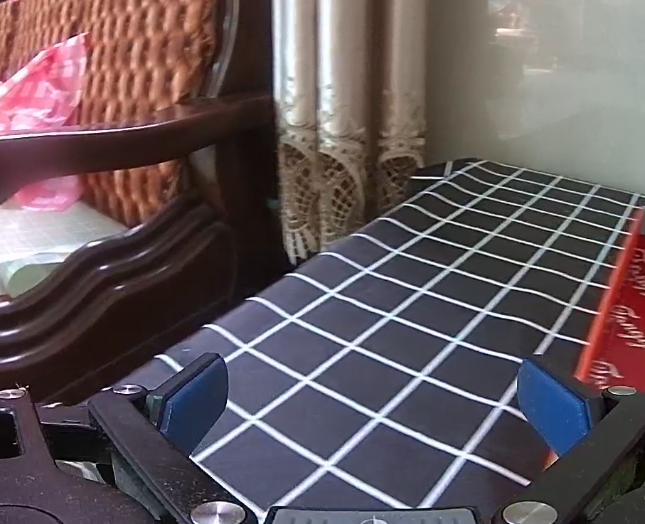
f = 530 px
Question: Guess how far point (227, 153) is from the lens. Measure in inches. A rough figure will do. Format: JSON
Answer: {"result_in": 27}

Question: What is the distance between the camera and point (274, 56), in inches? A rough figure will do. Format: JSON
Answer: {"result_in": 26}

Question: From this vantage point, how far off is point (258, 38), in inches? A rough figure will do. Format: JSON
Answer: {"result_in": 27}

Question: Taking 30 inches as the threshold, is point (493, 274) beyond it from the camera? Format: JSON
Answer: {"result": false}

